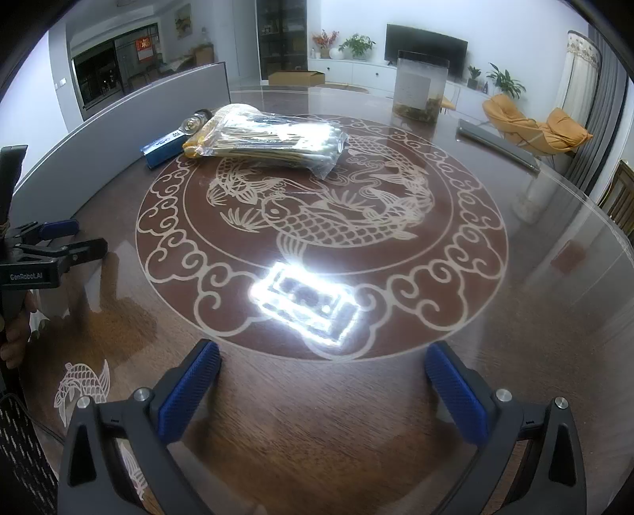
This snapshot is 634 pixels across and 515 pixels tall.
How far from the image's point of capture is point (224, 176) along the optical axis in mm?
216

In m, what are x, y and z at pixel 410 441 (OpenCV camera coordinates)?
(0.043, 0.081, 0.089)

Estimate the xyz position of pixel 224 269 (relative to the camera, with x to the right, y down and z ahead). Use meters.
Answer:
(-0.062, -0.001, 0.149)

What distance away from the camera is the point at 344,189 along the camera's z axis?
197 mm

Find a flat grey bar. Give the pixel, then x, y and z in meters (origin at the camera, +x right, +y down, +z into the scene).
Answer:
(499, 147), at (0.296, -0.204, 0.280)

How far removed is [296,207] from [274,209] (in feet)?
0.057

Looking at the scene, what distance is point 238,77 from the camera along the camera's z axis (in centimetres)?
293.5

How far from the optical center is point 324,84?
231.5 centimetres

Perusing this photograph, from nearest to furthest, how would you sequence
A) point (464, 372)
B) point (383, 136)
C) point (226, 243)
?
point (464, 372) < point (226, 243) < point (383, 136)

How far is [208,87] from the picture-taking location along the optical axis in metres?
0.294

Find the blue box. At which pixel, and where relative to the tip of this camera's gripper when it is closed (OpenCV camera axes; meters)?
(163, 147), offset (-0.203, -0.195, 0.105)

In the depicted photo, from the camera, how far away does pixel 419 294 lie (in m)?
0.137

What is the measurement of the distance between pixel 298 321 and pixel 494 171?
1.012ft

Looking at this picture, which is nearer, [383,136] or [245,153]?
[245,153]

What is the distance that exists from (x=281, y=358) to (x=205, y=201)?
0.154m

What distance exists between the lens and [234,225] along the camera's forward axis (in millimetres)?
173

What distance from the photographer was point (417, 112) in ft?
1.035

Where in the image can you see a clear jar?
(420, 89)

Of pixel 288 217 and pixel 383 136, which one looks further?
pixel 383 136

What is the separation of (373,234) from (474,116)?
9.540ft
